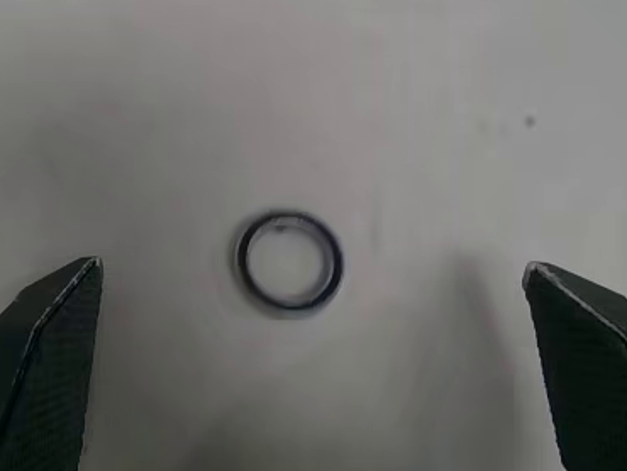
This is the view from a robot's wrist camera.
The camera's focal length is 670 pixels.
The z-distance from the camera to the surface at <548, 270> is 10.6 centimetres.
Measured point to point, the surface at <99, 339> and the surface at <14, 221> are 2.5 centimetres apart.
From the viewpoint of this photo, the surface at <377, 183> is 12.8 centimetres away.
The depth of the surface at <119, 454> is 9.9 centimetres.
